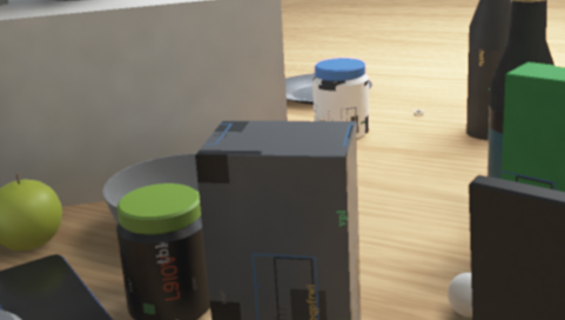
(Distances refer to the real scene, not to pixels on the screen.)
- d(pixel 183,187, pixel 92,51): 24.7 cm
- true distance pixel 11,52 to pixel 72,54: 6.3 cm
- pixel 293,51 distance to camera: 146.4 cm
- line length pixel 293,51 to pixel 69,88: 74.7 cm
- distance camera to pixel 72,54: 76.1 cm
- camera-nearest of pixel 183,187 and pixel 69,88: pixel 183,187
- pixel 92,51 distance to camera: 76.4 cm
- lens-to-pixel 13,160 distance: 78.9 cm
